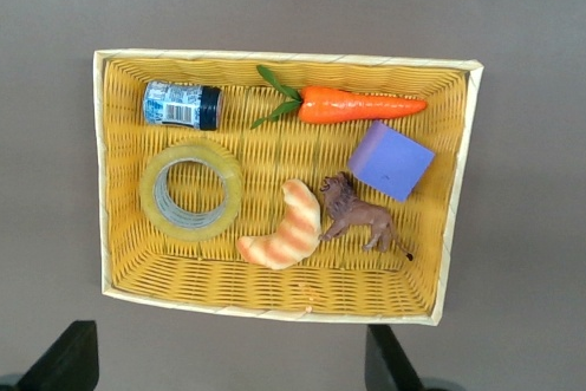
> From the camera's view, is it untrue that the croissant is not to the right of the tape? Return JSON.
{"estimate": "yes"}
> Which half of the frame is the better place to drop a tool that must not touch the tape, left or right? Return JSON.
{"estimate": "right"}
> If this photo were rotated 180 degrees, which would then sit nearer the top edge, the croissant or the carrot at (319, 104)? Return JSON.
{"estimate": "the croissant"}
